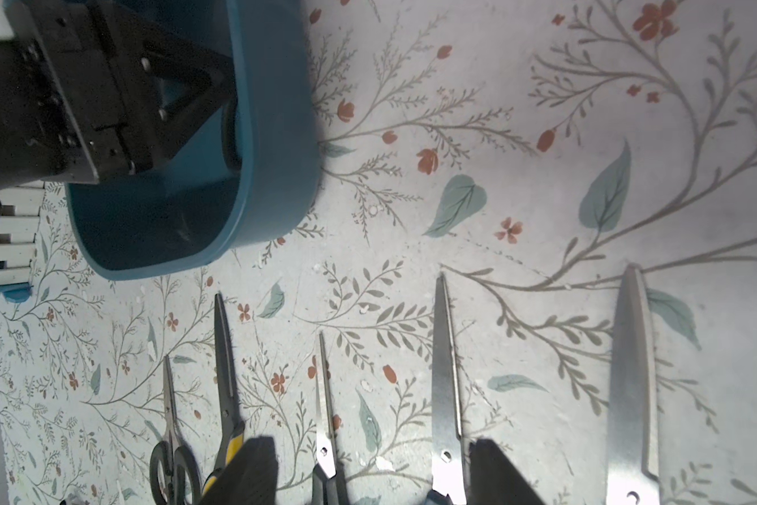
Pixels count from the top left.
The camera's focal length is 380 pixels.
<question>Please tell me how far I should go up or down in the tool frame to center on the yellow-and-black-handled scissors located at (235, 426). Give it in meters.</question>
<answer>Go 0.133m down.</answer>
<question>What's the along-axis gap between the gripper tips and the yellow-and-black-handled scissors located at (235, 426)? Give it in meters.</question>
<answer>About 0.119m.</answer>
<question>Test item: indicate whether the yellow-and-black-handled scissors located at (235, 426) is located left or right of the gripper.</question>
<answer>From what I can see, left.</answer>
